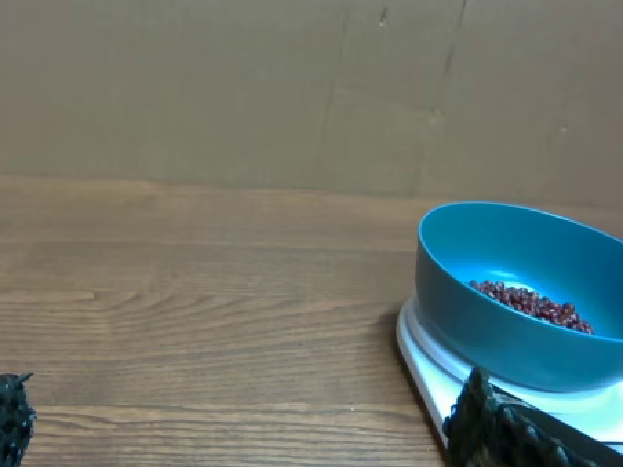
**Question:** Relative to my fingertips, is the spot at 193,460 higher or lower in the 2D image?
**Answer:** lower

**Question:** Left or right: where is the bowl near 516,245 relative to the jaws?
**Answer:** right

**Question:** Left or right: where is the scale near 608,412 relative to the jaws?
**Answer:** right

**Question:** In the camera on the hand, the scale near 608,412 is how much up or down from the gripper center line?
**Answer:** down by 15.8 centimetres

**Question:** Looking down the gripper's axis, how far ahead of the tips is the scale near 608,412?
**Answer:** ~14.4 centimetres

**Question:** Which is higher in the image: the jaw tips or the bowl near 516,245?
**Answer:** the bowl near 516,245

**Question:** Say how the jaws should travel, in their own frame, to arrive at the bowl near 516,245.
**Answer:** right by 22.6 centimetres / down by 9.7 centimetres / forward by 26.8 centimetres

